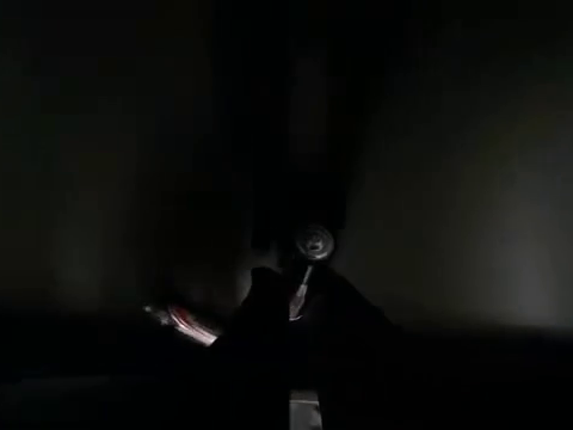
Quick one: depth of the surface at (467, 202), in inches? Roughly 3.5 inches
Please tell me the depth of the surface at (45, 241) as seen from the camera. I need it in inches. Roughly 4.4 inches
Checking: how far is the surface at (6, 281) from my camera right now, in inches? Roughly 5.1 inches
How much distance lies between the surface at (467, 202) and the surface at (45, 241), point to point, in inches? Roughly 4.5 inches
I want to know how far the surface at (111, 249) is from the camera. I need it in inches. Roughly 4.4 inches
Is the surface at (527, 99) in excess of 6 inches from the lens? Write 1 for yes and 0 for no. 0
What's the range from the camera to the surface at (63, 289), in inches? Roughly 5.2 inches
What distance separates the surface at (517, 223) from the camera, in inches? Roughly 3.7 inches
